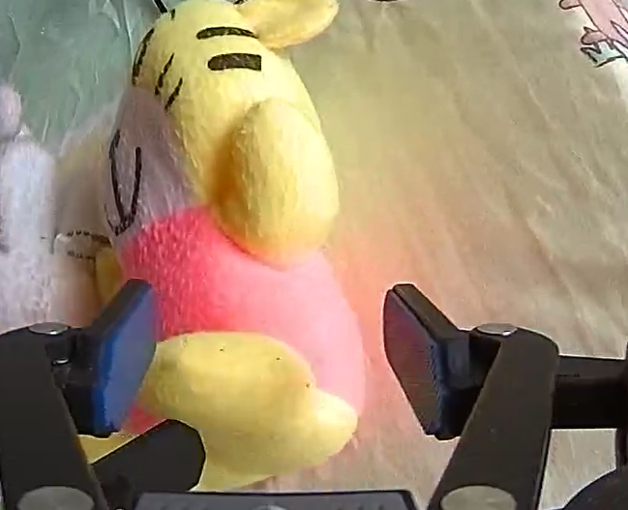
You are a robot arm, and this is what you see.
The z-distance from the camera to the tiger located at (x=230, y=188) is 21 centimeters.
Of the spot at pixel (x=151, y=410) and the spot at pixel (x=555, y=101), the lower depth value goes to the spot at pixel (x=151, y=410).
The distance from the camera to the spot at pixel (x=154, y=14) is 41 centimeters.
